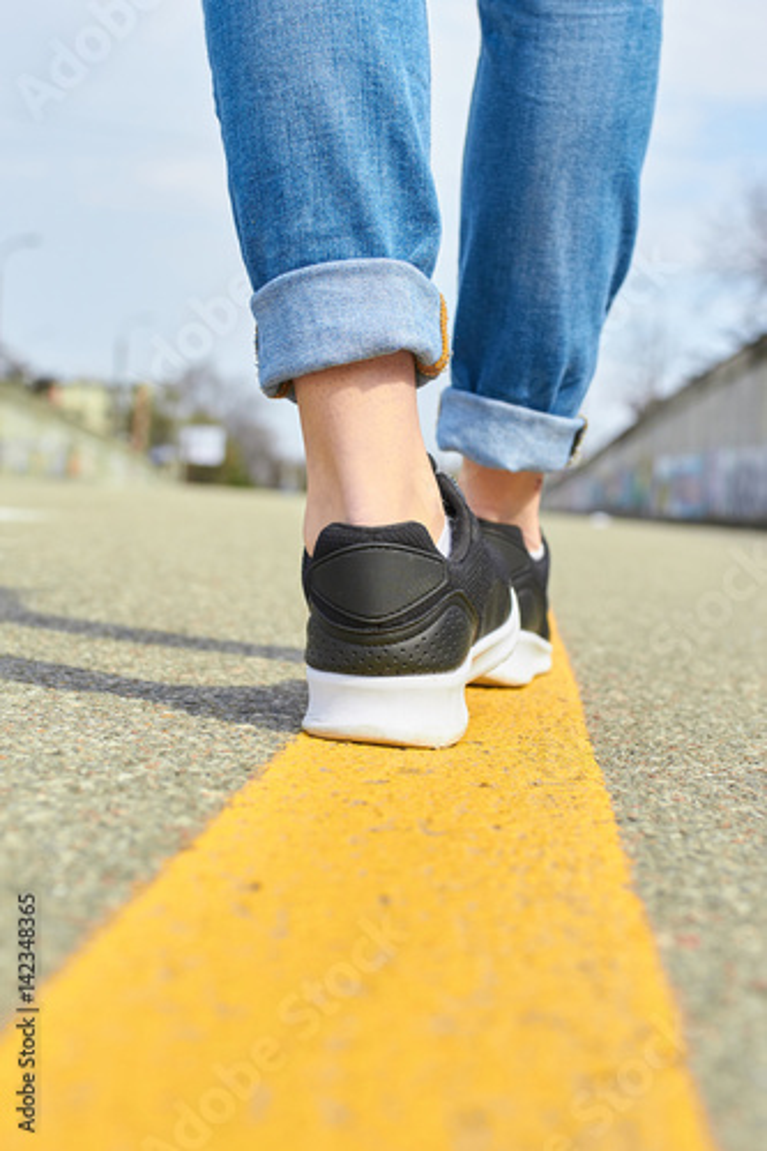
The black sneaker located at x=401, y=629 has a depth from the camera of 37.5 inches.
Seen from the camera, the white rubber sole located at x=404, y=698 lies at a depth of 37.2 inches.
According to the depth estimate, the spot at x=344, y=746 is 37.4 inches from the camera.
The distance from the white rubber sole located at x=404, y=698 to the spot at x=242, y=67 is 14.2 inches.
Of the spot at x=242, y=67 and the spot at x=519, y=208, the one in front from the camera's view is the spot at x=242, y=67.
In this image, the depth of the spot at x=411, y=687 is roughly 37.3 inches.
